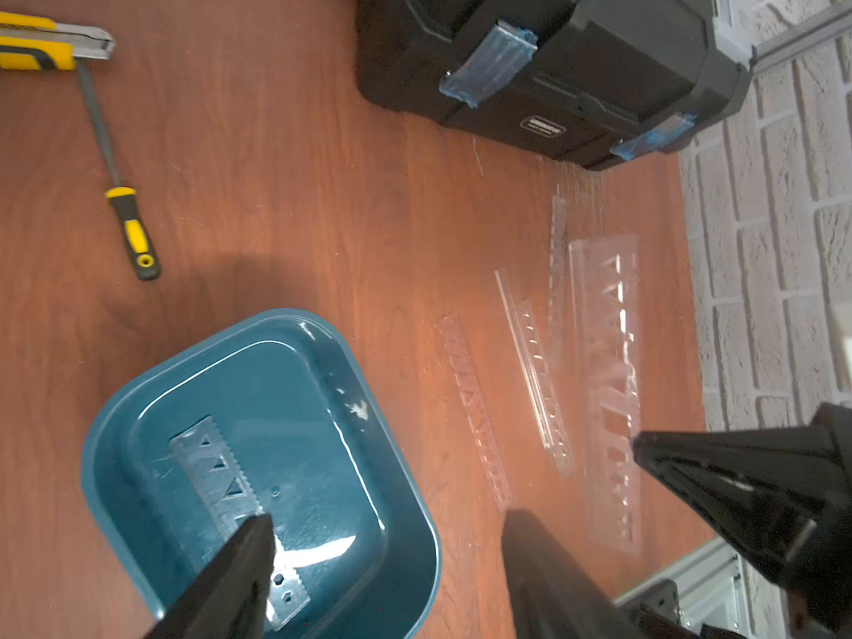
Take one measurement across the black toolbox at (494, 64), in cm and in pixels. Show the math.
Actual size ≈ 39.0 cm
Endpoints: (357, 64), (749, 64)
Apparent size = 749 − 357 = 392 px
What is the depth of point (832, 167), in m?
0.55
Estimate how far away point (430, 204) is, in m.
0.40
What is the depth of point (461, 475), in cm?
39.0
